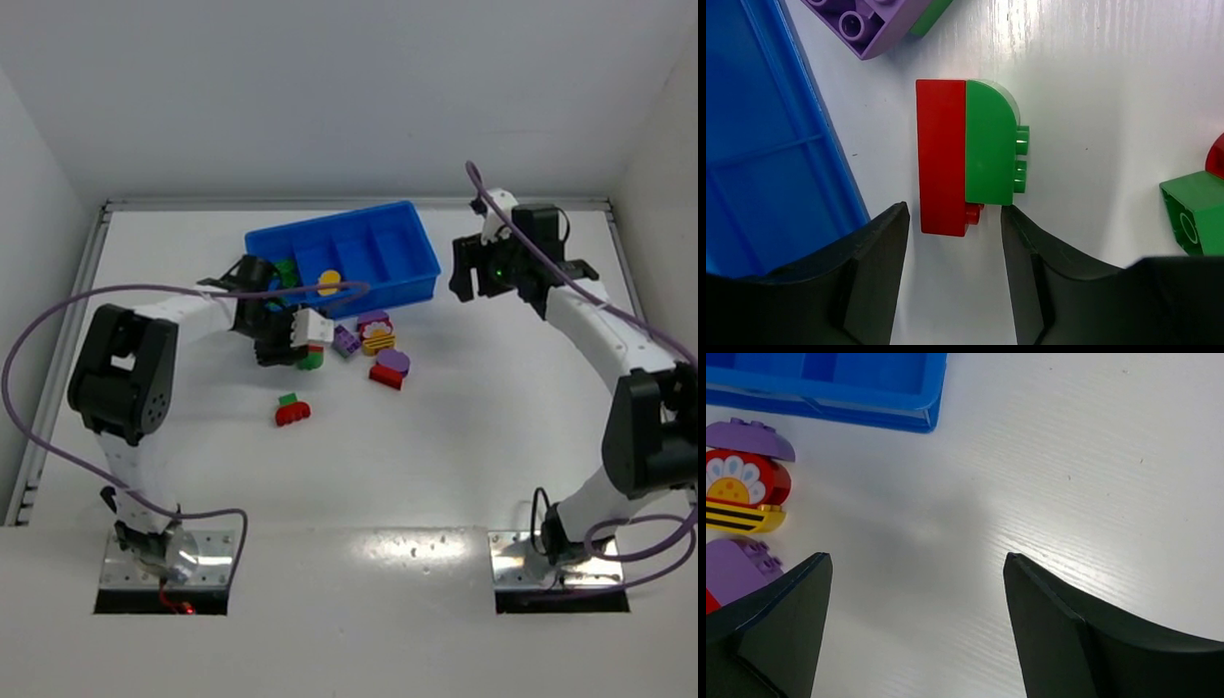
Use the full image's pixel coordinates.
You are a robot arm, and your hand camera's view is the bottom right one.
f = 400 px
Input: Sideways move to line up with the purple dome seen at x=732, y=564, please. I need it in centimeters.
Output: Lining my fingers up with the purple dome seen at x=732, y=564 takes a sideways move of 13 cm to the left.
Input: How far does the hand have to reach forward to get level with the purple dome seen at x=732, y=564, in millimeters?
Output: Along the tool axis, the purple dome seen at x=732, y=564 sits beyond the tool tip by 75 mm.
